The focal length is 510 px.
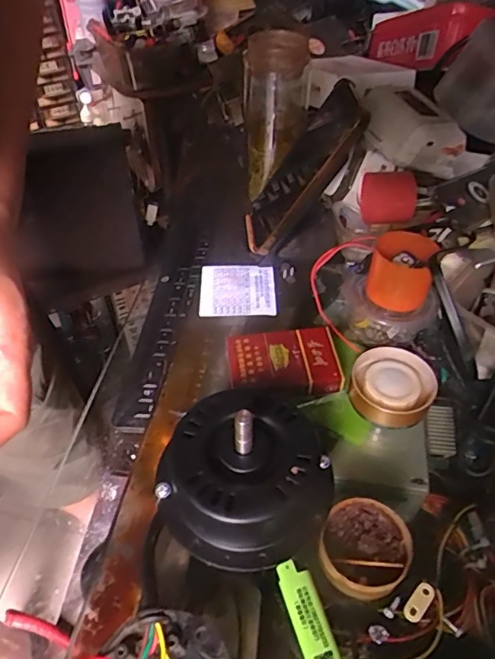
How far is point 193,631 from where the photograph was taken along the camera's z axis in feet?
0.857

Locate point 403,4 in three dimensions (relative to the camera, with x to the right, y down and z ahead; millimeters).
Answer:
(203, -424, 663)

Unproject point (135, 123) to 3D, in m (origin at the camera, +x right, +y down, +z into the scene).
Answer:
(-0.194, -0.358, 0.885)

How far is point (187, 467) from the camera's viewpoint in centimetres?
29.1

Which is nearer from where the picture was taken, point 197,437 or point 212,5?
point 197,437

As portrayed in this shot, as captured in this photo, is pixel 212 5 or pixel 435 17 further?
pixel 212 5

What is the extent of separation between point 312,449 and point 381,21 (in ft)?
2.077

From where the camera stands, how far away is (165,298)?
644 mm

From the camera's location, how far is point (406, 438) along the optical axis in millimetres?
397

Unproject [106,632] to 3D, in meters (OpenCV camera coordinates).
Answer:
(-0.084, 0.181, 0.304)

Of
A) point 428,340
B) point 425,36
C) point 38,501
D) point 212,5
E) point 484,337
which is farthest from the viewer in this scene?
point 212,5

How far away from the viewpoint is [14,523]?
1187 mm

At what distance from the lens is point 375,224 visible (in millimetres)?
462

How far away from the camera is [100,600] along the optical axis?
0.315 meters

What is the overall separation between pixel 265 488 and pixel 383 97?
390 millimetres

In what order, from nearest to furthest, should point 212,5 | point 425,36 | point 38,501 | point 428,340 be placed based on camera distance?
point 428,340 < point 425,36 < point 38,501 < point 212,5

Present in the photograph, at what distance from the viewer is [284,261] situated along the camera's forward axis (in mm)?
516

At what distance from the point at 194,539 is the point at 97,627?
8.2cm

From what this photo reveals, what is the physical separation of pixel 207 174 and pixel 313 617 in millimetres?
683

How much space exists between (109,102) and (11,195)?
76.5cm

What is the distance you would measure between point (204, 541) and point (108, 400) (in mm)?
289

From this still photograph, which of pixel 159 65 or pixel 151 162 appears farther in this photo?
pixel 151 162

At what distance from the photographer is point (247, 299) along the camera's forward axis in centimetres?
48.8
